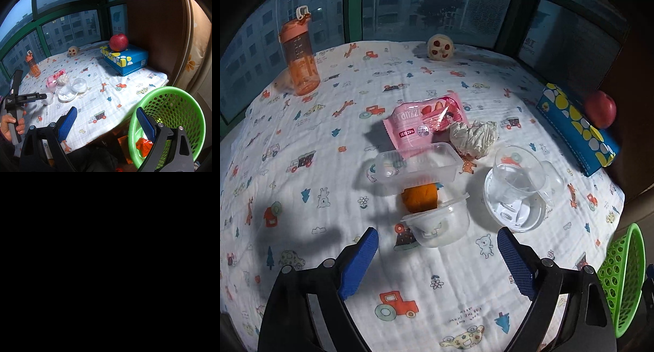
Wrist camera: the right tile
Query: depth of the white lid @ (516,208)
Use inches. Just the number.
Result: 7.8
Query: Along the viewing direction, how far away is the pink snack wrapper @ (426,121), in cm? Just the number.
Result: 21.8
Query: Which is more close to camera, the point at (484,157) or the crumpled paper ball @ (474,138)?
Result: crumpled paper ball @ (474,138)
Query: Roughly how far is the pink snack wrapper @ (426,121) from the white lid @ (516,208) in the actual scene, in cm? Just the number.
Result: 16.6
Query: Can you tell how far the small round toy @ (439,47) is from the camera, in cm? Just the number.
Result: 33.8
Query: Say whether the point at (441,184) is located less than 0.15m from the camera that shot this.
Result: No
